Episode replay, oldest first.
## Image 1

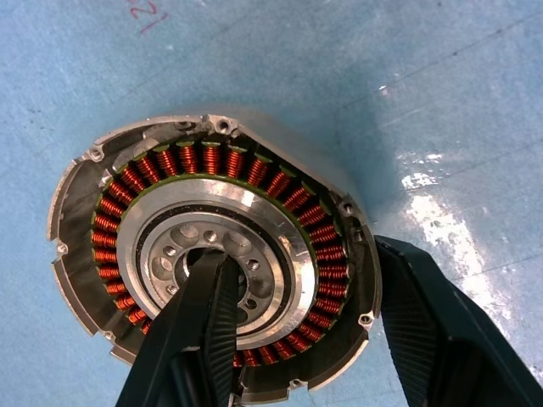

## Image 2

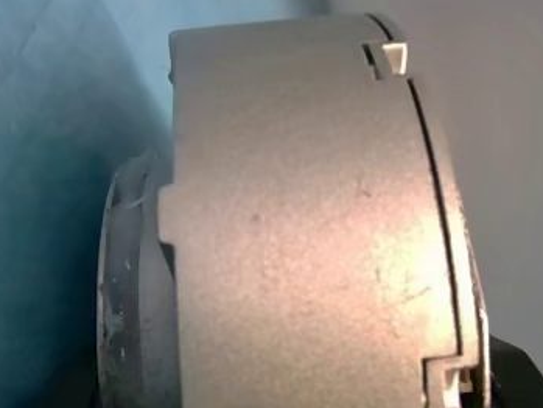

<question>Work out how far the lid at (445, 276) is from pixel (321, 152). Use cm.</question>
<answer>1.9 centimeters</answer>
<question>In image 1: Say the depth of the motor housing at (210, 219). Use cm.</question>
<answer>9.2 centimeters</answer>
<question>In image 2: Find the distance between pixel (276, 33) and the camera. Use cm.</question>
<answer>8.6 centimeters</answer>
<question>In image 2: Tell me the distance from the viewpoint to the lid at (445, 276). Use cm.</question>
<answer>6.6 centimeters</answer>
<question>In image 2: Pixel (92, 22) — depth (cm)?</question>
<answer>12.0 centimeters</answer>
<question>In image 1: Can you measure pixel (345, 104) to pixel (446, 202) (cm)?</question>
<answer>4.7 centimeters</answer>
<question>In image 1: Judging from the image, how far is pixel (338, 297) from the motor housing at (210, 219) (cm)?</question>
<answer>4.3 centimeters</answer>
